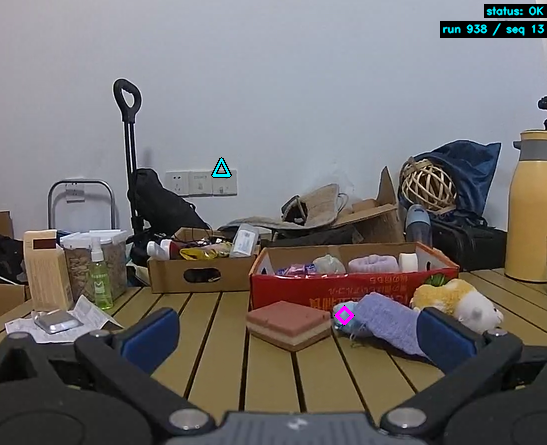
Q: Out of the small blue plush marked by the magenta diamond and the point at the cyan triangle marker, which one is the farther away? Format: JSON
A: {"answer": "point at the cyan triangle marker"}
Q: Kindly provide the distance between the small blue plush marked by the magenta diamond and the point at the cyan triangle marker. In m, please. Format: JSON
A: {"answer_m": 0.912}
